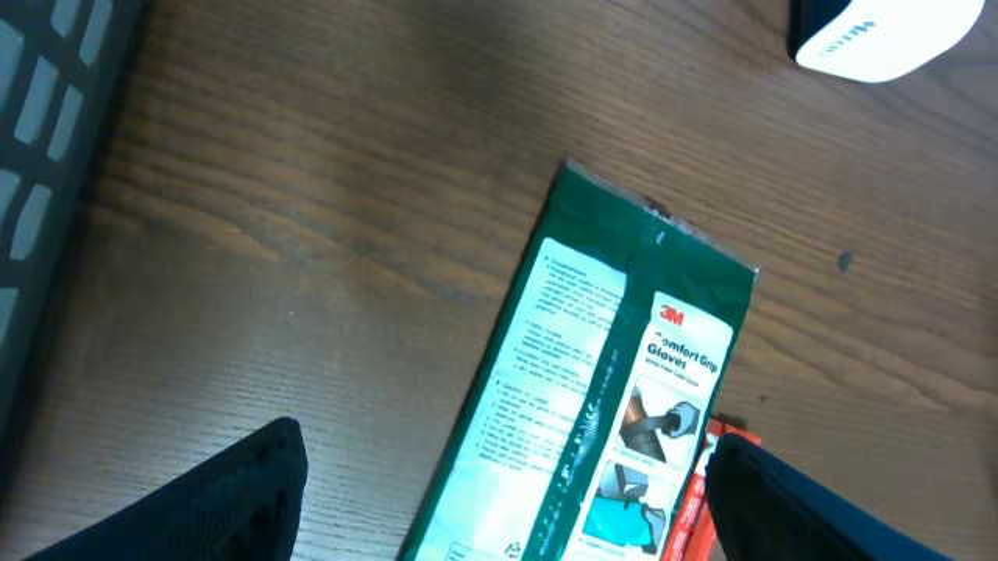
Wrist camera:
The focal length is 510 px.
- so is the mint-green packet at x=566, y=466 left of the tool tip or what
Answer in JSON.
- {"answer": false}
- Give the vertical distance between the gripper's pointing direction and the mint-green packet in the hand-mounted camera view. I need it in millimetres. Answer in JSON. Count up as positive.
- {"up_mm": -125}
